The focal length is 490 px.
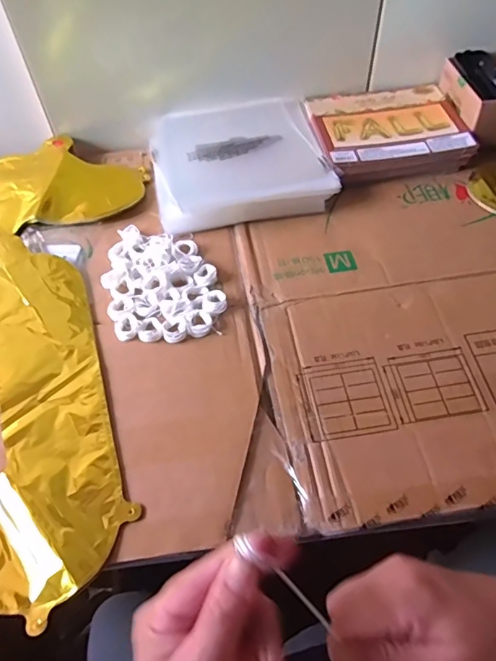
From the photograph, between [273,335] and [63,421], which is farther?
[273,335]

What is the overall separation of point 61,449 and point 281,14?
628 mm

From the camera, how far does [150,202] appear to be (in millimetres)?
662

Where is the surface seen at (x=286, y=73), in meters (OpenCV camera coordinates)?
(0.056, -0.369, 0.739)

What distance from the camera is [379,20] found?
0.70m

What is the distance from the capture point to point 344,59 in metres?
0.73

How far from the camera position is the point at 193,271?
577mm

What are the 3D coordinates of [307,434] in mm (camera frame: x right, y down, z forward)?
(56, 99, 460)

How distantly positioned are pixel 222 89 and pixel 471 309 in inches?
18.52

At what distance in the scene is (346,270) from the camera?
0.58 metres

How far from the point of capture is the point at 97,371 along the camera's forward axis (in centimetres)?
50.3

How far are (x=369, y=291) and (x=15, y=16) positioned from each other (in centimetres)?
54.4

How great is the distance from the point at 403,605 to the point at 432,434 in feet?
0.74

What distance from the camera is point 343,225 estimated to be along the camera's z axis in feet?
2.06

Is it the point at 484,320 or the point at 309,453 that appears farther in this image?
the point at 484,320

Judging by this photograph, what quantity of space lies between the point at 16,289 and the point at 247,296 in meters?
0.26

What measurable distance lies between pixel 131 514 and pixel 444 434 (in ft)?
0.96

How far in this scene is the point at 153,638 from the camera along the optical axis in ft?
0.80

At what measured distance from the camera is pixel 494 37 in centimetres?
88.3

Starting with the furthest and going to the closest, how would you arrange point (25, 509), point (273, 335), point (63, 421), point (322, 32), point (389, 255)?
point (322, 32), point (389, 255), point (273, 335), point (63, 421), point (25, 509)

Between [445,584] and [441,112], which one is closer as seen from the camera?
[445,584]

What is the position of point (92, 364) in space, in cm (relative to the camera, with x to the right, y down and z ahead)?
(-16.2, 3.6, 51.0)

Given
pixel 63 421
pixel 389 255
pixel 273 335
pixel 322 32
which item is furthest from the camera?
pixel 322 32
